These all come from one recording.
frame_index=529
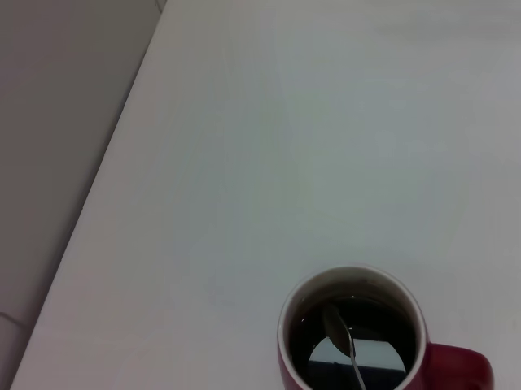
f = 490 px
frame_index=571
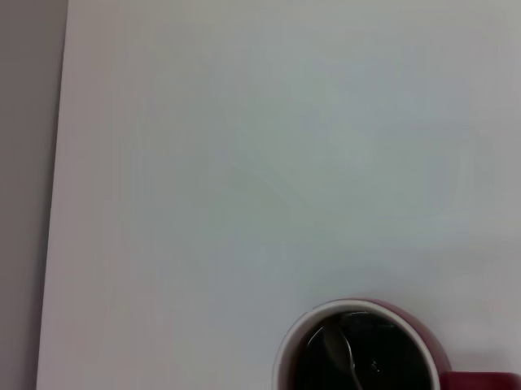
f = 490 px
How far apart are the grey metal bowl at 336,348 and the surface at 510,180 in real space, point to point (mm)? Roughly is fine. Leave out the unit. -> 156
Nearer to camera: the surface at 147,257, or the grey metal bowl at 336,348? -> grey metal bowl at 336,348
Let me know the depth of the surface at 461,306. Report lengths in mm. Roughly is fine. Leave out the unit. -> 306
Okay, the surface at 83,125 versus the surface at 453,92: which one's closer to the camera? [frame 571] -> surface at 453,92
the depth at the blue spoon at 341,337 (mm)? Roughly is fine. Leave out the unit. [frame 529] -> 316
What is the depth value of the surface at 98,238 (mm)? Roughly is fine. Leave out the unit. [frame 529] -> 437
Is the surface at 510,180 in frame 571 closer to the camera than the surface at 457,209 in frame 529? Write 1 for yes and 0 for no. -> 1
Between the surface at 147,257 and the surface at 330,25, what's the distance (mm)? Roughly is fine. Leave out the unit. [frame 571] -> 235
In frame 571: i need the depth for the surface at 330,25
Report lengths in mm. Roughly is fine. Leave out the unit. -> 402
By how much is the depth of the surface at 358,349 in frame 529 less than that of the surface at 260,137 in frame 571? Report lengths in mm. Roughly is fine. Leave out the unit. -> 73
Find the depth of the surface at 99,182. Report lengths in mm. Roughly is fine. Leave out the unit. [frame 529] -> 472
